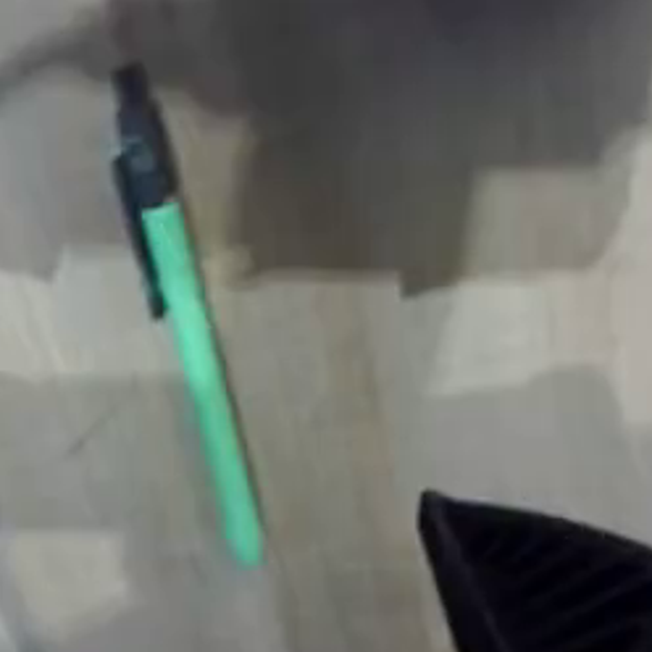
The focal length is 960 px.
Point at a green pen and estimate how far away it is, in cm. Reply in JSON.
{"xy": [145, 177], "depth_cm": 23.9}
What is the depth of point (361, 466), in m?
0.28
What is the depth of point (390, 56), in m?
0.23
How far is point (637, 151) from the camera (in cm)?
23.7
